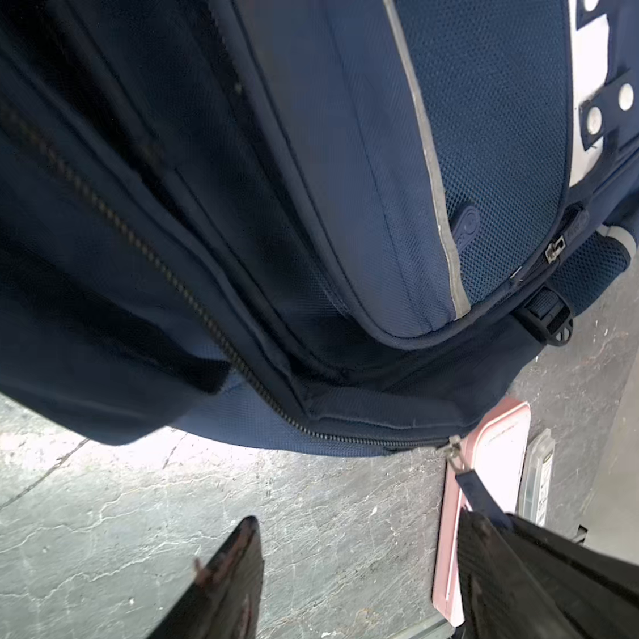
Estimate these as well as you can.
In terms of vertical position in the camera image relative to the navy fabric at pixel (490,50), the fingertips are further down.
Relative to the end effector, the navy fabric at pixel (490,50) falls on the right.
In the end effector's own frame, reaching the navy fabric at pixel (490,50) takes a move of 5.2 cm right, 11.1 cm up and 11.5 cm forward.
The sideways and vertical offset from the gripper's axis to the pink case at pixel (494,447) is 11.3 cm right and 14.0 cm down.
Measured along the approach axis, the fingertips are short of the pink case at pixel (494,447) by 17.8 cm.
